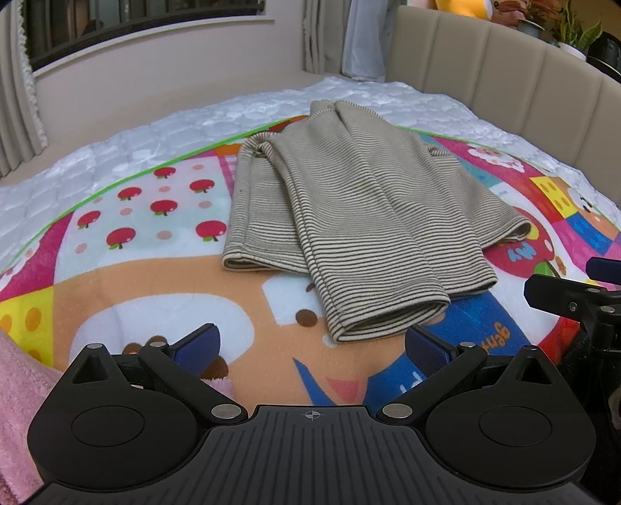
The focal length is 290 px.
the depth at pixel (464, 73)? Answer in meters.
0.682

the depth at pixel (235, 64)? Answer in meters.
1.275

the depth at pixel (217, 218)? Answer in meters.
0.276

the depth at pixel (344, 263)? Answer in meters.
0.226

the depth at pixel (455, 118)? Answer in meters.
0.633

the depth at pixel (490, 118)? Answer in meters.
0.687

